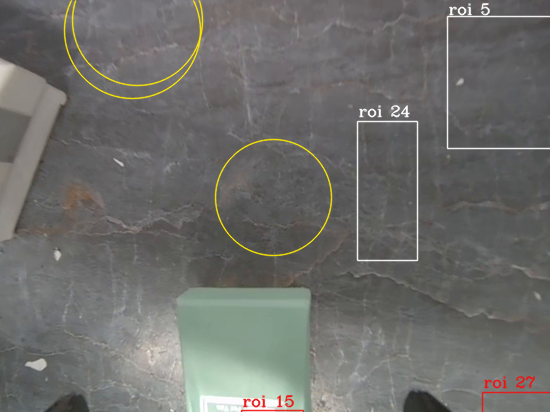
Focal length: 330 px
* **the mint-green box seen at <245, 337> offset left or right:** left: 2 millimeters
